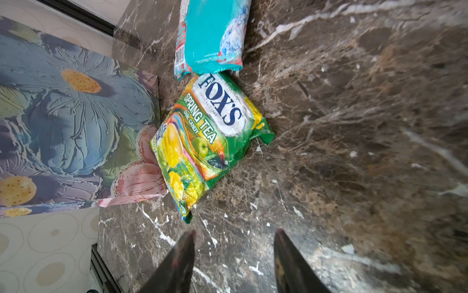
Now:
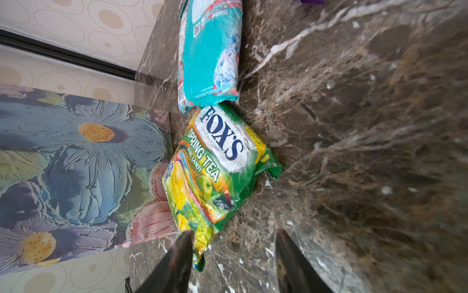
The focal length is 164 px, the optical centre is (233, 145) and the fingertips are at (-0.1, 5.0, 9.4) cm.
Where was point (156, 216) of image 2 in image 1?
[142, 176]
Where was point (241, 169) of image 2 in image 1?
[237, 133]
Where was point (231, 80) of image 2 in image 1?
[237, 50]
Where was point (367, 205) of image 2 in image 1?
[338, 165]
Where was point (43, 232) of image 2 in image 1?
[22, 176]
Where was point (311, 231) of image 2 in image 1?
[291, 186]
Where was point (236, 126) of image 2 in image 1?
[236, 95]
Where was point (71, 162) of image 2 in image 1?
[55, 107]
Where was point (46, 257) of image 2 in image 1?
[26, 201]
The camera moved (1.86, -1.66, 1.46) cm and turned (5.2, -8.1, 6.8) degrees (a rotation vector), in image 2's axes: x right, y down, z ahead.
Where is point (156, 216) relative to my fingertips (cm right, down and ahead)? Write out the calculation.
In image 1: (142, 176)
Lens distortion: small, but non-square pixels can throw off triangulation
Estimated depth ≈ 23.2 cm
Right of the camera ≈ -11.0 cm
Down from the camera ≈ 9.4 cm
Offset = (right, down, depth) - fingertips = (-11.0, 9.4, 23.2) - (-0.1, 5.0, 9.4) = (-10.9, 4.4, 13.8) cm
Would the fingertips close on that exact spot? no
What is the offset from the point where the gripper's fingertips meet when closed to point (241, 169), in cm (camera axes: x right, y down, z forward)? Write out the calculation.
In image 1: (237, 133)
Lens distortion: small, but non-square pixels can throw off triangulation
Estimated depth ≈ 13.8 cm
Right of the camera = (x - centre x) · depth / focal length = (241 - 233) · 13.8 / 164 = 0.7 cm
Down from the camera = (y - centre y) · depth / focal length = (169 - 145) · 13.8 / 164 = 2.0 cm
Offset = (right, down, depth) - fingertips = (0.7, 2.0, 13.8) - (-0.1, 5.0, 9.4) = (0.8, -3.0, 4.4) cm
Would the fingertips close on that exact spot? no
